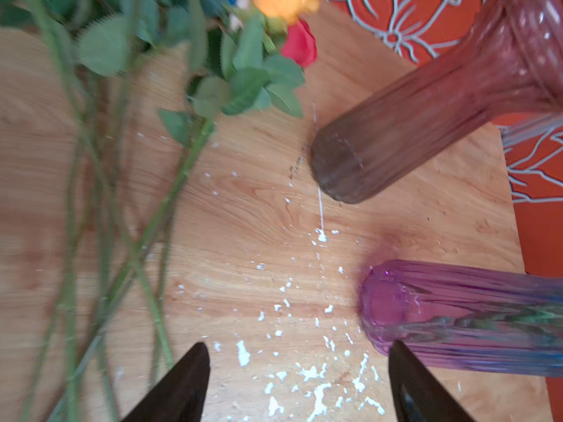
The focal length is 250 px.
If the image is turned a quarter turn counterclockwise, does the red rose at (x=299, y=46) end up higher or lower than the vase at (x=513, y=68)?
Lower.
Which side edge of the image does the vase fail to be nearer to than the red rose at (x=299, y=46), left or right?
Left.
